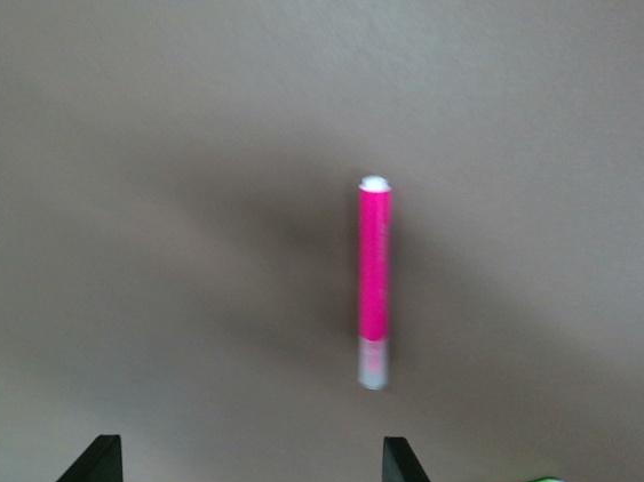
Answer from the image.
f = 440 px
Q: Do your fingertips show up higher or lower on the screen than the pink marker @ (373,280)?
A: In the photo, the fingertips appear lower than the pink marker @ (373,280).
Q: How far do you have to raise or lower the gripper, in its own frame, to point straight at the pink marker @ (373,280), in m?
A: Move the gripper 0.053 metres up.
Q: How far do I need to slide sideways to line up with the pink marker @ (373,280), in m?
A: Looks like 0.063 metres right.
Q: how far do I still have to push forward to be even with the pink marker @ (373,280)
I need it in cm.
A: 9.7 centimetres forward.
